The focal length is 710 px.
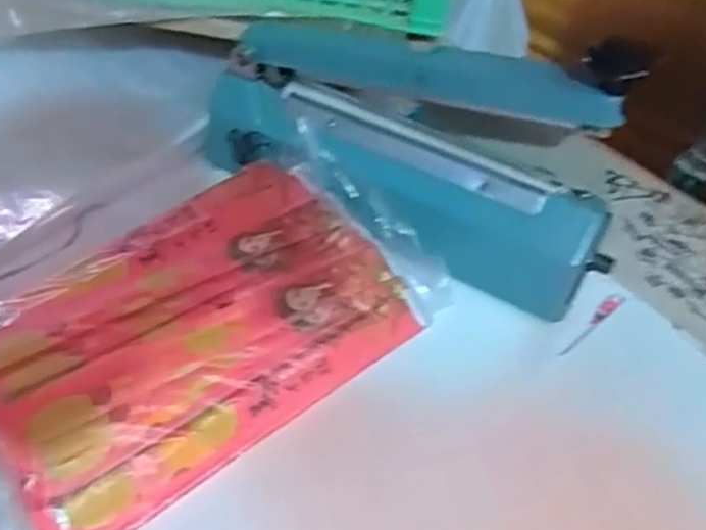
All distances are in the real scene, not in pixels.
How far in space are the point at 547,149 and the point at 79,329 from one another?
1.190 feet

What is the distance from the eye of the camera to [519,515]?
0.469 metres

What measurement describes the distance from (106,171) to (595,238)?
36.7cm

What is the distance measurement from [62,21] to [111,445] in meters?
0.364

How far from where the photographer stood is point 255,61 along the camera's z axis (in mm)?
528

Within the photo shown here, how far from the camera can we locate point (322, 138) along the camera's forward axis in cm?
54.5

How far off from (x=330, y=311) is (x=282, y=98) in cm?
17.9

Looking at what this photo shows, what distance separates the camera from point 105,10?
1.825 feet

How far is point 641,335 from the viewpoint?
0.544 meters

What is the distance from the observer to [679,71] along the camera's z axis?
0.827 m

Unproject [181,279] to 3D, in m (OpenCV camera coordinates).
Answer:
(-0.115, 0.009, 0.464)

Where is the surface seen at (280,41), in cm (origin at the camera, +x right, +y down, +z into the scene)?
(-5.5, -16.7, 52.6)

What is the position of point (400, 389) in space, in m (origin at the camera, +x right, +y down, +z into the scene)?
(0.031, 0.085, 0.496)

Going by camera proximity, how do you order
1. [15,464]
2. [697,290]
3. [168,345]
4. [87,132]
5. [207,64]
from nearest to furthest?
[15,464]
[168,345]
[697,290]
[87,132]
[207,64]

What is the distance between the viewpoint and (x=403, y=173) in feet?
1.738

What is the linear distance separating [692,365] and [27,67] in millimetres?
615

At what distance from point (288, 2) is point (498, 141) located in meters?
0.203

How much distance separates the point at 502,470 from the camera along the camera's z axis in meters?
0.484

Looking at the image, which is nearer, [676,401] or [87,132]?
[676,401]

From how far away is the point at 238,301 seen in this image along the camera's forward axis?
459 millimetres

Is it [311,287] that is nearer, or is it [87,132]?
[311,287]

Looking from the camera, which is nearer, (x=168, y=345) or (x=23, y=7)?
(x=168, y=345)

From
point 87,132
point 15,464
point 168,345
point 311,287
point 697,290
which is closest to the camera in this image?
point 15,464
